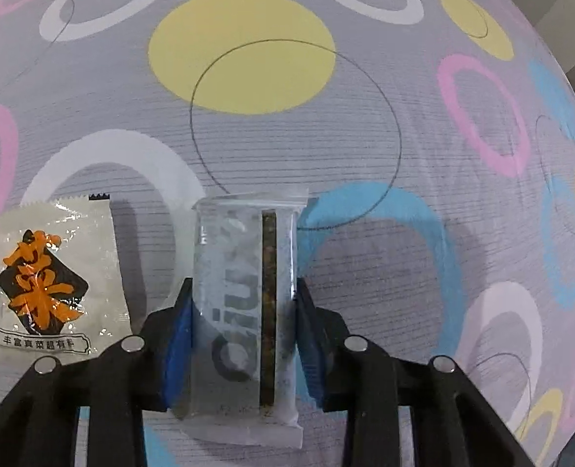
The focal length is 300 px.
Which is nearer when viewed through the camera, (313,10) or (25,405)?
(25,405)

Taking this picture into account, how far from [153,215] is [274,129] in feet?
0.222

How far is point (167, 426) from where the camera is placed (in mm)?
97

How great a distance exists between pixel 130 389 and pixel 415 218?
135 mm

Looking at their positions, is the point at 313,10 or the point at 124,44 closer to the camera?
the point at 124,44

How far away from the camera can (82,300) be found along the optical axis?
9.8 centimetres

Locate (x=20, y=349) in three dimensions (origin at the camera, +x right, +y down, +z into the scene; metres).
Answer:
(-0.117, 0.057, 0.088)

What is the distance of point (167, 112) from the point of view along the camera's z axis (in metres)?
0.127

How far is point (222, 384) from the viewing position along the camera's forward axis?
99 mm

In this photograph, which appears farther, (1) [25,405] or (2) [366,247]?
(2) [366,247]

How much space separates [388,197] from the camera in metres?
0.138

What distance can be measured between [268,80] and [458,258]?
135 millimetres

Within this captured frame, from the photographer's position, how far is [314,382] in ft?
0.257

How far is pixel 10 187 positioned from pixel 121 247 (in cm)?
7.6

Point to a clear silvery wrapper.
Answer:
(246, 308)

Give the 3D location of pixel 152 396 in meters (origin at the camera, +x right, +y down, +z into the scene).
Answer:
(-0.032, 0.041, 0.061)

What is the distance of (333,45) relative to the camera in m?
0.157

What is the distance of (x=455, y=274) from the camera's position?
13.7 centimetres
